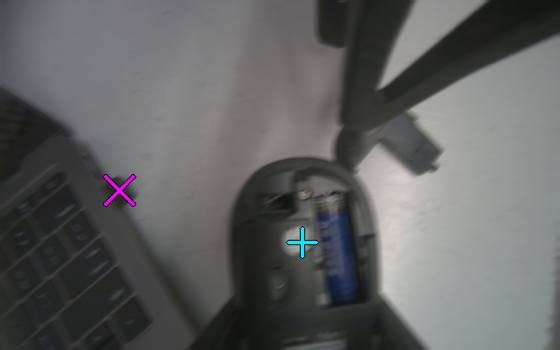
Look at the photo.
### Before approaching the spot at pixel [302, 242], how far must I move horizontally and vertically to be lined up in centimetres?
Right: 1 centimetre, up: 3 centimetres

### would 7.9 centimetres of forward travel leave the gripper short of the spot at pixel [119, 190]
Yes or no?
No

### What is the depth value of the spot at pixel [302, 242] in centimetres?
8 centimetres

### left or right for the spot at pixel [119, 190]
Left

